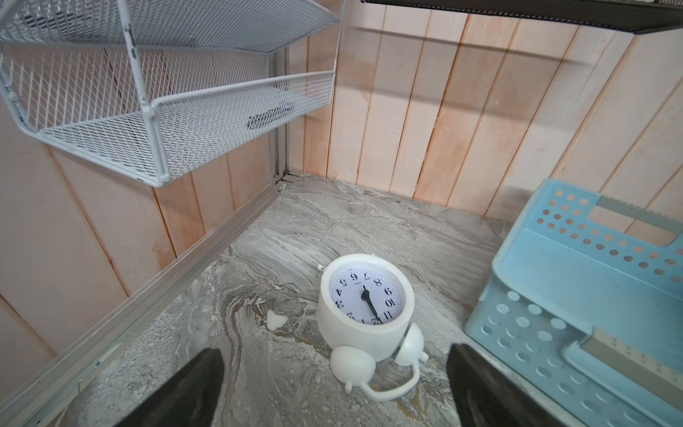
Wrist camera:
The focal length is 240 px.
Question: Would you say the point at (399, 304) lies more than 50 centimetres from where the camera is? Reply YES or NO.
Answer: NO

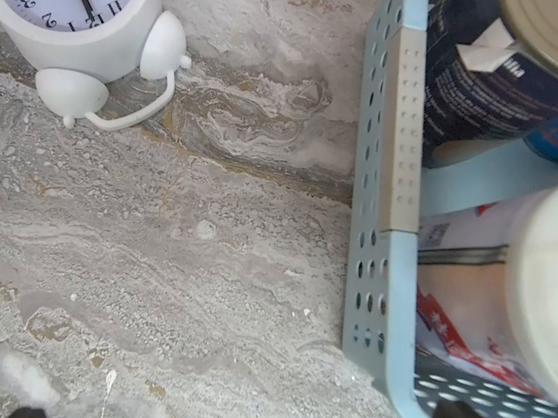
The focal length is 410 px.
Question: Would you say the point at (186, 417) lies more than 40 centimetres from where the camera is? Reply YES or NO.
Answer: NO

